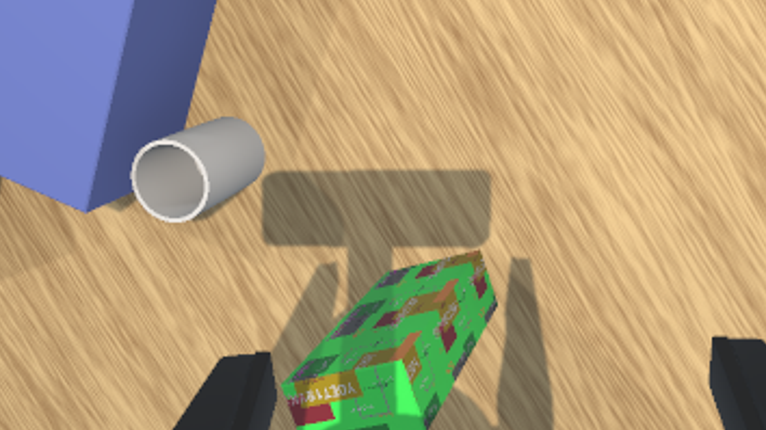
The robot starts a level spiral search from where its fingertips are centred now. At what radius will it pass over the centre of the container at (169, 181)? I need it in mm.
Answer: 189
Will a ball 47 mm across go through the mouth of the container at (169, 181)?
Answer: no
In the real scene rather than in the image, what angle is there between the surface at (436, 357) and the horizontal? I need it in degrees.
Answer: 90
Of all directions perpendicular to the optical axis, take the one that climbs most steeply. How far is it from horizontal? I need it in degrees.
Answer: 25
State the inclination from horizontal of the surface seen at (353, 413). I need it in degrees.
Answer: 0
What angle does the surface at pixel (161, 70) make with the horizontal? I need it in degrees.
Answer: 90
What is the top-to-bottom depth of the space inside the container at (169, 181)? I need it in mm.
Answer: 47
